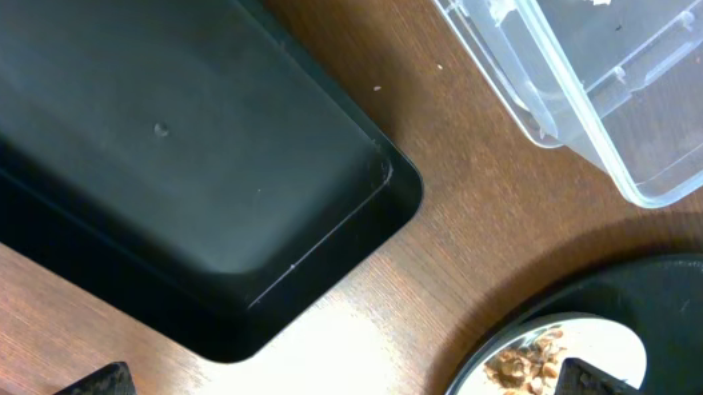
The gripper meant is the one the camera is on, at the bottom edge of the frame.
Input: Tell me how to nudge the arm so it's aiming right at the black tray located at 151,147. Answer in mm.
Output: Move the gripper 117 mm left and 5 mm up.
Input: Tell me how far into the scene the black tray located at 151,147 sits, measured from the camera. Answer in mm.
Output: 255 mm or so.
